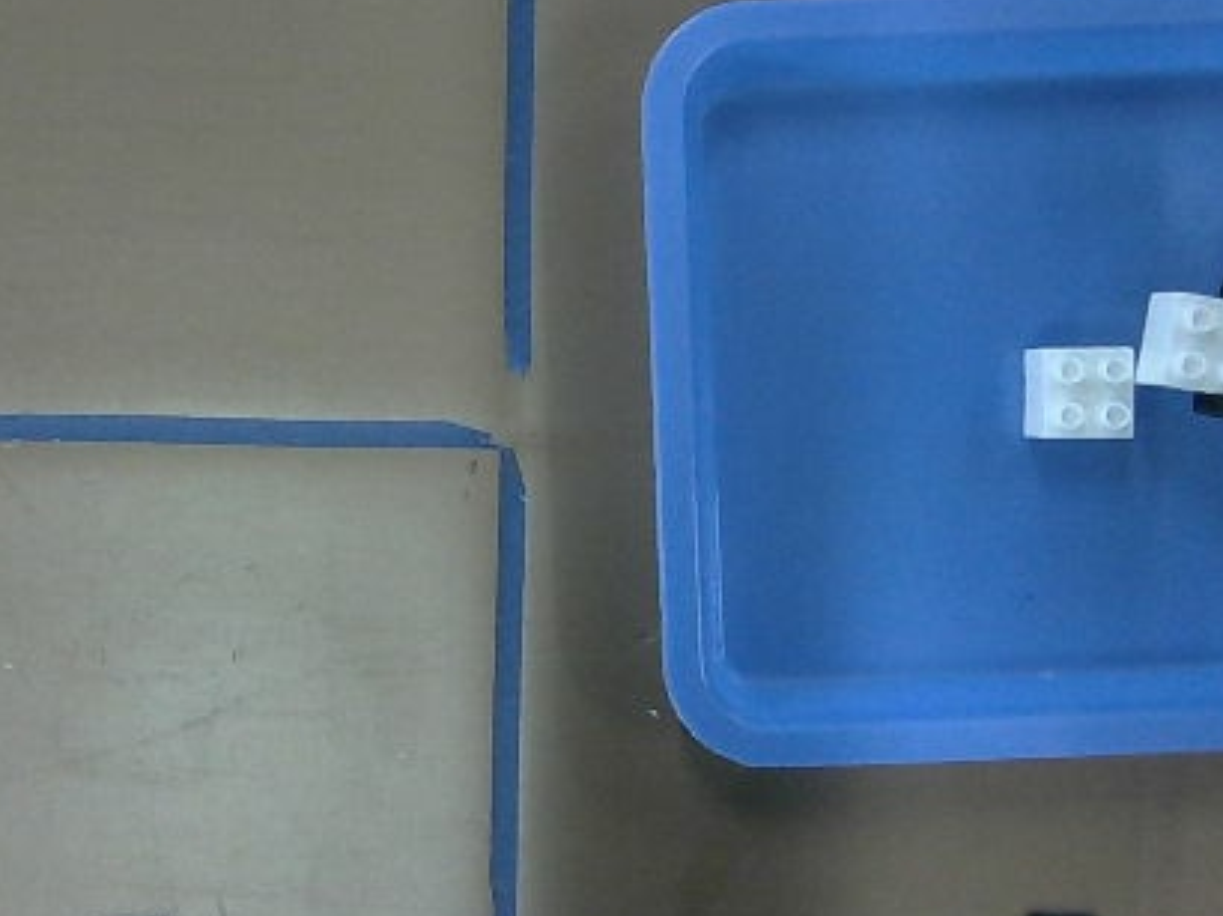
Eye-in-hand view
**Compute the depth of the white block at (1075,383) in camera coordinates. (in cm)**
48.6

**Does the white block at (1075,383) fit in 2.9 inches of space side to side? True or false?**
True.

